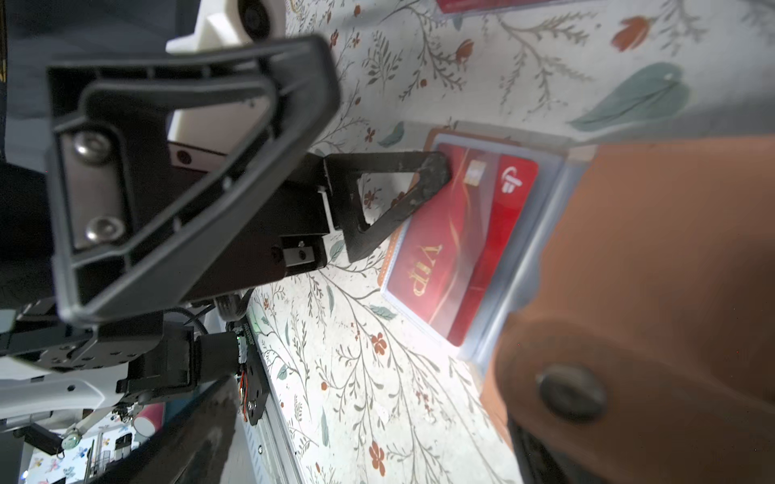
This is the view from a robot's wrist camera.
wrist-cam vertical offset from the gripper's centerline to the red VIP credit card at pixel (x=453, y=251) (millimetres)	up by 18
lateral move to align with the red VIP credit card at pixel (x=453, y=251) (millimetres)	right by 43
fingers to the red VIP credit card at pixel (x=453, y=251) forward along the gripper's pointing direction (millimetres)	59
